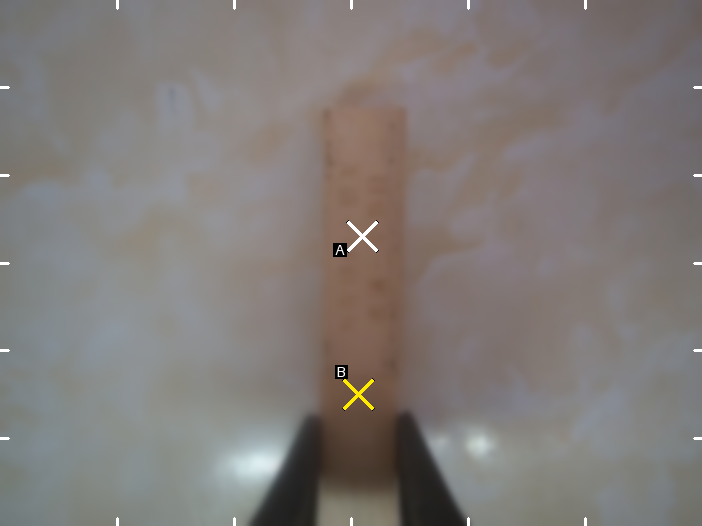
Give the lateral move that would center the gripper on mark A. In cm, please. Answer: 0.2 to the right
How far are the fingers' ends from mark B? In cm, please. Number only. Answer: 1.6
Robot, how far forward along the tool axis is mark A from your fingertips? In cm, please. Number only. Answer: 1.8
